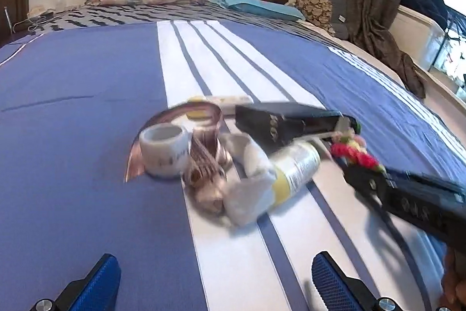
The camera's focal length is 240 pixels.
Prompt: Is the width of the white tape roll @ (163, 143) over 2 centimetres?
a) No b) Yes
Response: b

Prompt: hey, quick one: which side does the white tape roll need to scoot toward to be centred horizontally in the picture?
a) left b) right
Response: b

